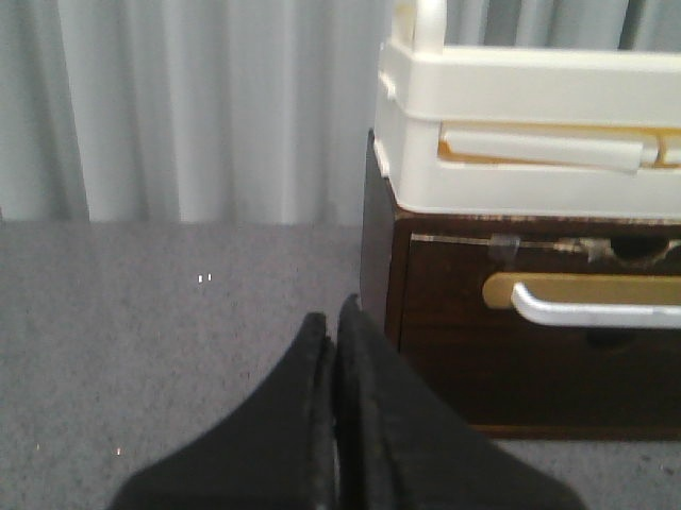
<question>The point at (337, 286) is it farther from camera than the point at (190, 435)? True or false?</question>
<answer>True.</answer>
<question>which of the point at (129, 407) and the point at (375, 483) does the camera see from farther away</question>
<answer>The point at (129, 407).</answer>
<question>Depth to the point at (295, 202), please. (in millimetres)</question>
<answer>816 mm.</answer>
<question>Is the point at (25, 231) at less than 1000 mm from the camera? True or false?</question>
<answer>True.</answer>
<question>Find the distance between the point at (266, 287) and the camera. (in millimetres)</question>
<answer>662 mm.</answer>
